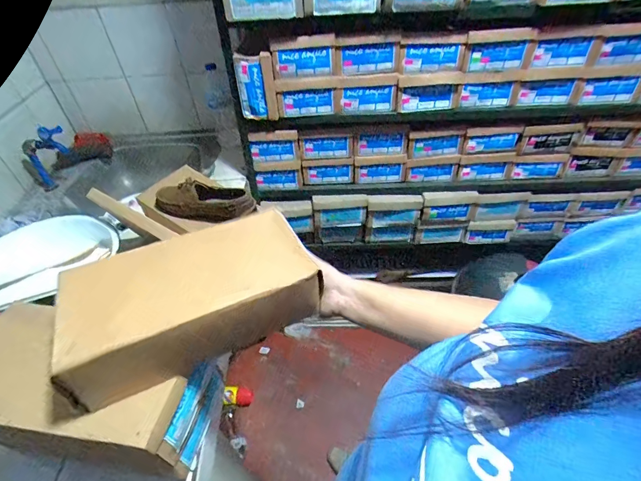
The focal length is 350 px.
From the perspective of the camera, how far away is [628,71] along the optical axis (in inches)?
36.79

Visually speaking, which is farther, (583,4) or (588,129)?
(588,129)

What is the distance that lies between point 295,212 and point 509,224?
2.407 ft

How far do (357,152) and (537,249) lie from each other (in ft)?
2.510

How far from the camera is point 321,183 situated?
43.34 inches

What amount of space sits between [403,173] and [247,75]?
1.778 ft

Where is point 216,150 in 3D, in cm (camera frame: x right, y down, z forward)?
(-39.2, -33.9, 132.0)

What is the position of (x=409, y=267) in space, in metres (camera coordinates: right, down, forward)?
(0.353, 0.109, 1.396)

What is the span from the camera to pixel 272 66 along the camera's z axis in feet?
2.796

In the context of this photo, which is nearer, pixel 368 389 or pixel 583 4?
pixel 583 4

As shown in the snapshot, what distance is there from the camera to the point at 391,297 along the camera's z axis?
1.493 feet

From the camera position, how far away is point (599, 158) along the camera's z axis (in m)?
1.089

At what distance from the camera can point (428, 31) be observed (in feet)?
2.742

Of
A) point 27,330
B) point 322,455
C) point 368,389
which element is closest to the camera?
point 27,330

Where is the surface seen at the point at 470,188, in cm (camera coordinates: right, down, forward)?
(48.4, -16.7, 113.4)

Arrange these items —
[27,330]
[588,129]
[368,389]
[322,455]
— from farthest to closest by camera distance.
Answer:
[368,389] → [322,455] → [588,129] → [27,330]

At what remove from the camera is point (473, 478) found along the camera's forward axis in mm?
181

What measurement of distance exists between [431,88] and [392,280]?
2.554 feet

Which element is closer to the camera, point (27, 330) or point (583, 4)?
point (27, 330)

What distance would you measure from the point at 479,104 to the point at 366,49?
34.9 centimetres

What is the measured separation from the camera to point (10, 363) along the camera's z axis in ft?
1.502

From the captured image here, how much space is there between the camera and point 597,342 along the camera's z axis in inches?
6.69

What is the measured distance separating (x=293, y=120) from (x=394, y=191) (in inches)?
15.61
